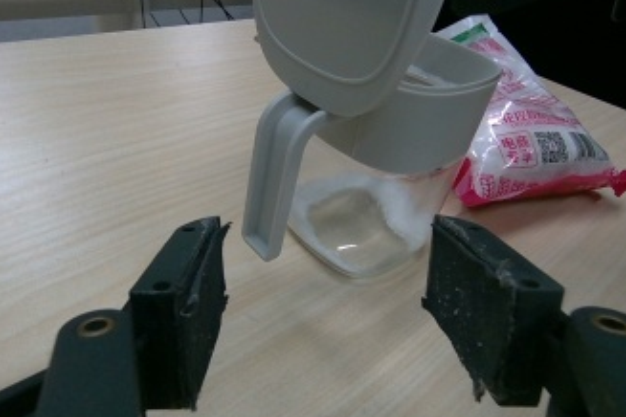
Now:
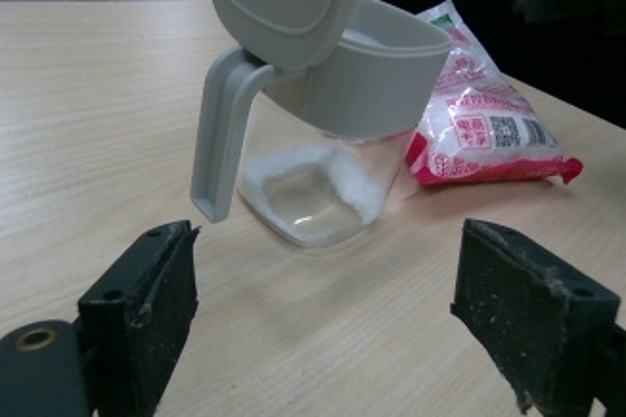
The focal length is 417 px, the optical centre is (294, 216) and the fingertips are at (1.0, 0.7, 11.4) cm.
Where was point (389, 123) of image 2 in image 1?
[439, 158]
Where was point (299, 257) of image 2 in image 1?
[349, 288]
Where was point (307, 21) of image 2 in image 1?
[366, 72]
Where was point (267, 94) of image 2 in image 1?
[318, 135]
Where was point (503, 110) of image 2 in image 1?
[548, 125]
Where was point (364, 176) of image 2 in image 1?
[412, 206]
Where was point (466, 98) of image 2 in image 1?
[509, 115]
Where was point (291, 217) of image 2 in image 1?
[336, 244]
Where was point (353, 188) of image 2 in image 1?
[399, 216]
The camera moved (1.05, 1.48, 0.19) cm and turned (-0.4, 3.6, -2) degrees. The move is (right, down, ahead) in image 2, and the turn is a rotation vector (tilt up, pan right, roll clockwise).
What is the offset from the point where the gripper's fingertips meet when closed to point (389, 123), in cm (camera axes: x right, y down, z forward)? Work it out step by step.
Match in image 1: (439, 158)
Lens distortion: small
With the camera's turn undone = (439, 158) rotated by (0.4, -3.6, 2) degrees = (412, 161)
Disparity in y = 161 − 123 = 38 px
Pixels from centre = 161 − 216 = -55 px
Depth = (focal length × move down − pixels from centre × move ahead) / disparity = (417 × 1.48 − (-55) × 0.19) / 38 = (617.16 − (-10.45)) / 38 = 627.61 / 38 = 16.5 cm
Right of the camera = (x − centre x) × depth / focal length = (389 − 294) × 16.5 / 417 = 3.8 cm
Down from the camera = (y − centre y) × depth / focal length = (123 − 216) × 16.5 / 417 = -3.7 cm
Offset = (right, down, depth) − fingertips = (3.8, -3.7, 16.5) − (1.0, 0.7, 11.4) = (2.8, -4.4, 5.1) cm
Between the fingers? no
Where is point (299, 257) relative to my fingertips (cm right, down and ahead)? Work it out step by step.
Match in image 1: (349, 288)
Lens distortion: small
With the camera's turn undone = (349, 288) rotated by (0.4, -3.6, 2) degrees = (320, 286)
Disparity in y = 286 − 257 = 29 px
Pixels from centre = 286 − 216 = 70 px
Depth = (focal length × move down − pixels from centre × move ahead) / disparity = (417 × 1.48 − 70 × 0.19) / 29 = (617.16 − 13.3) / 29 = 603.86 / 29 = 20.8 cm
Right of the camera = (x − centre x) × depth / focal length = (299 − 294) × 20.8 / 417 = 0.2 cm
Down from the camera = (y − centre y) × depth / focal length = (257 − 216) × 20.8 / 417 = 2.0 cm
Offset = (right, down, depth) − fingertips = (0.2, 2.0, 20.8) − (1.0, 0.7, 11.4) = (-0.8, 1.3, 9.4) cm
Between the fingers? no
